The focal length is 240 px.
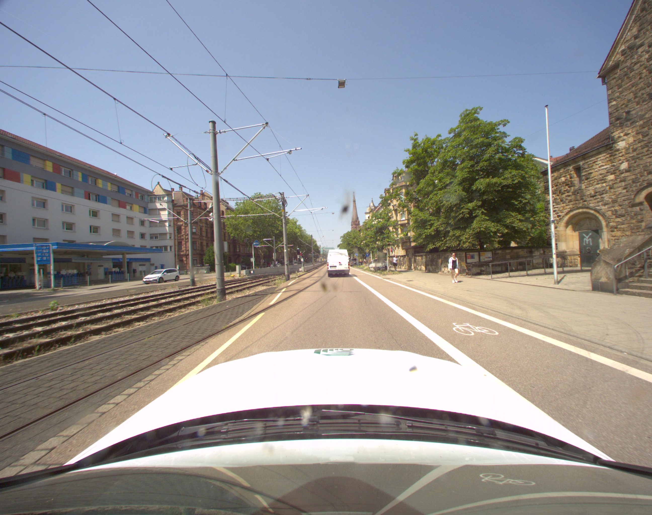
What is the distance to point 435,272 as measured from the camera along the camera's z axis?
21152 millimetres

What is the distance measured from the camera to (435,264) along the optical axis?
829 inches

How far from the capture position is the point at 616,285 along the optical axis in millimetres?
7919

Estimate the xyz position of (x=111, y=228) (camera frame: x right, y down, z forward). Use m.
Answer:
(-40.68, -5.00, 45.28)

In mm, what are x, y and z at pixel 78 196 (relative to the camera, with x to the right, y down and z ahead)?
(-40931, -9588, 39654)

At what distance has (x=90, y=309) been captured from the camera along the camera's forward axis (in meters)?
10.6

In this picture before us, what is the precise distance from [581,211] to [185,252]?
63.4 metres

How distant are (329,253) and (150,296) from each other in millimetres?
13063

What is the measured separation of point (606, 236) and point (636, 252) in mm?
8083

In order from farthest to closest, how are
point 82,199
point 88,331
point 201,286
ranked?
point 82,199
point 201,286
point 88,331

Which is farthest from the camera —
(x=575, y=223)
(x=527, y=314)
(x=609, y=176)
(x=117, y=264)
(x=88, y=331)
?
(x=117, y=264)

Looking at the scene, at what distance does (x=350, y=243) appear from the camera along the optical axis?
54.2 metres

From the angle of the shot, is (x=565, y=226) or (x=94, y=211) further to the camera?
(x=94, y=211)

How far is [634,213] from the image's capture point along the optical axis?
40.4 feet

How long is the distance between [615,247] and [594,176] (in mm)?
8745

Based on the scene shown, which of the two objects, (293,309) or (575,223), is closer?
(293,309)

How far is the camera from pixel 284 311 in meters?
7.42

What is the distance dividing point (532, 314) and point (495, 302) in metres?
1.73

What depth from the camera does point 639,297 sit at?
7.15 meters

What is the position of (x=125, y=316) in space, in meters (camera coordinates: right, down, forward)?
(-7.24, 2.11, 8.61)

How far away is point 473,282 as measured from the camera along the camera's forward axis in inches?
526

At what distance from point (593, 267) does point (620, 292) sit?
1089 millimetres
